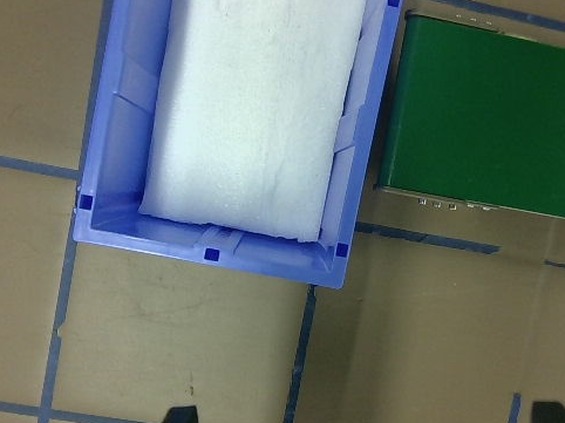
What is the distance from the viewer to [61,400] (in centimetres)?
55.0

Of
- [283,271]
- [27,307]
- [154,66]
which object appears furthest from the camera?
[27,307]

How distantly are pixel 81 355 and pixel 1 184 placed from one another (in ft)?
0.596

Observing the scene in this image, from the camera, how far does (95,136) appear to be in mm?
399

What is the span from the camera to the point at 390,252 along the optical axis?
55.0 cm

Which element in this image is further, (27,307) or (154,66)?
(27,307)

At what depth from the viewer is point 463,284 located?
0.555 meters

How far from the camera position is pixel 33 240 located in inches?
21.23

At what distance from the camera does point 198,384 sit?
1.815ft

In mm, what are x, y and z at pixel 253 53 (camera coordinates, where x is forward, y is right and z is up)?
(503, -26, 144)

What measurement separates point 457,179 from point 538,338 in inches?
8.64

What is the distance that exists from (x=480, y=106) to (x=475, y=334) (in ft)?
0.791

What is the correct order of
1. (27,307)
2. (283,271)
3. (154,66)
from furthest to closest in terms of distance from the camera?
1. (27,307)
2. (154,66)
3. (283,271)

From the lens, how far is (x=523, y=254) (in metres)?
0.555

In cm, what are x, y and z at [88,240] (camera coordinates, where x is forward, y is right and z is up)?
(40.1, -13.9, -2.1)

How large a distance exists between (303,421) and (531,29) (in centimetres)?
46.4

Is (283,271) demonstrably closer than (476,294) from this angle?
Yes

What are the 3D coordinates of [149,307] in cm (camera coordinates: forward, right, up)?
(54.6, -13.1, -9.5)

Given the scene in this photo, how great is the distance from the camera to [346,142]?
447mm

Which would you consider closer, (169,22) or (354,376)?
(169,22)

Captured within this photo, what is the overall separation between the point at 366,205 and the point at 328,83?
0.415ft

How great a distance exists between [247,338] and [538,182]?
316mm

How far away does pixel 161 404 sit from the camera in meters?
0.553
